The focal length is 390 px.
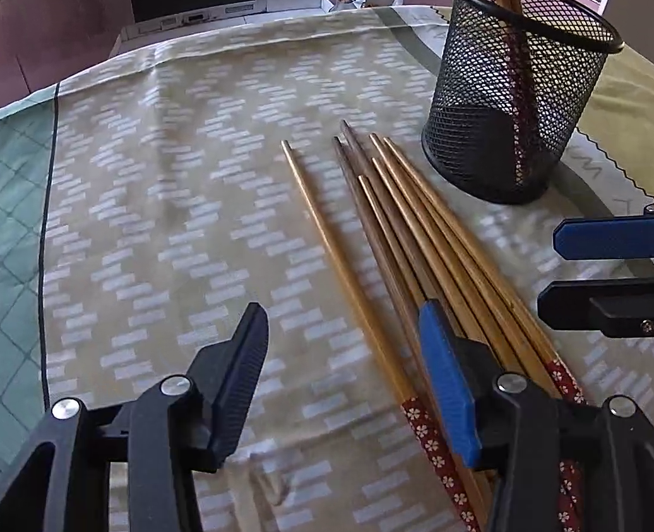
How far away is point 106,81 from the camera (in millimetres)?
221

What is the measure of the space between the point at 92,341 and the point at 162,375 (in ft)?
0.117

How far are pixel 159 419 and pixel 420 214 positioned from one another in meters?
0.140

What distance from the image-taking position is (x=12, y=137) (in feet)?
0.642

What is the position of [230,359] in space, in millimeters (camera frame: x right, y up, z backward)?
(-24, -23, -92)

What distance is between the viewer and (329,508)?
11.0cm

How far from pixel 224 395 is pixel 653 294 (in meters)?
0.125

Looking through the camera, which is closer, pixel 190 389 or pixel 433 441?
pixel 190 389

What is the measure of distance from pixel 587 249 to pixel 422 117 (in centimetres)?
13.1

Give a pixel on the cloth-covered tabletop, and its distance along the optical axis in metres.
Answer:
[139, 194], 0.179 metres

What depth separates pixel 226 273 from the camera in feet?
0.518

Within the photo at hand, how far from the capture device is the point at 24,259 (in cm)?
15.3

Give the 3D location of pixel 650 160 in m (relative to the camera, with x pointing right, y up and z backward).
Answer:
(0.246, 0.070, -0.212)

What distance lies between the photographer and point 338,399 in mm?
132

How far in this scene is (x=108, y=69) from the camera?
22.6cm

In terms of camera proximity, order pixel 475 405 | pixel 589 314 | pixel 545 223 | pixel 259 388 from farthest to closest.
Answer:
1. pixel 545 223
2. pixel 259 388
3. pixel 589 314
4. pixel 475 405

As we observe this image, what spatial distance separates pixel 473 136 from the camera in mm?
167

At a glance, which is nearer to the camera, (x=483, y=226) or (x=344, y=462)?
(x=344, y=462)
